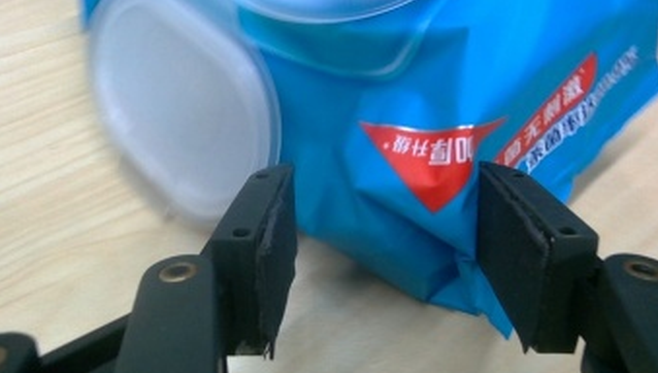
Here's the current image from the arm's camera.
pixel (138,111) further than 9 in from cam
no
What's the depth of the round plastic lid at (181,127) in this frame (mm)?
144 mm
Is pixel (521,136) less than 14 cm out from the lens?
yes
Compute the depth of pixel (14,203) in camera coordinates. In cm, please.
14.9 cm
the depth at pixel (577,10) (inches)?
3.7 in
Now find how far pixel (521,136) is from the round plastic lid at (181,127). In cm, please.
10.7 cm
